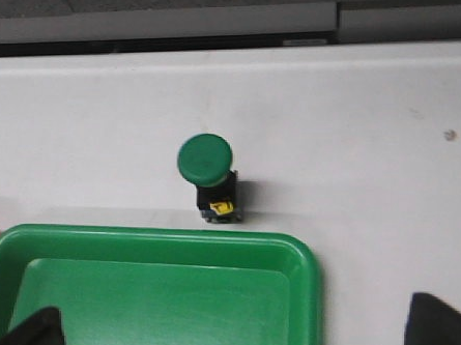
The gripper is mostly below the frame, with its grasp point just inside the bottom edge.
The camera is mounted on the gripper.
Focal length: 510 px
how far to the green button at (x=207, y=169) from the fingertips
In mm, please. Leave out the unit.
227
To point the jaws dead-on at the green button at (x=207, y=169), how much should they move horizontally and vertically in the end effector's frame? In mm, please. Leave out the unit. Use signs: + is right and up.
[-19, -29]
